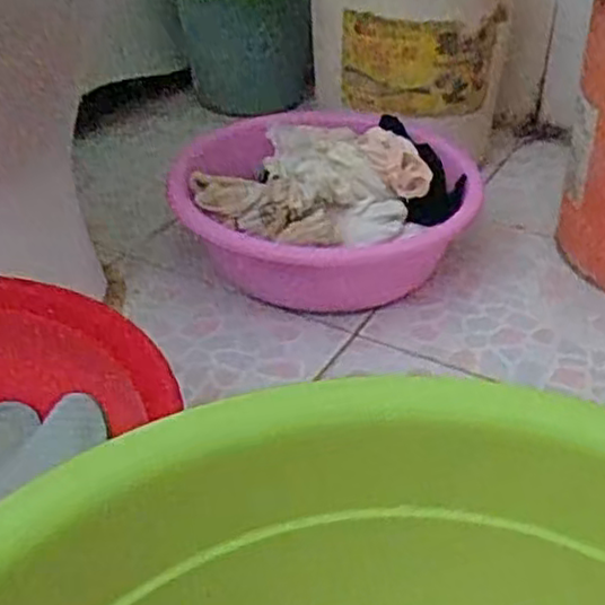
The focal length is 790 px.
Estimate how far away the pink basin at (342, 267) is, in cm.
89.8
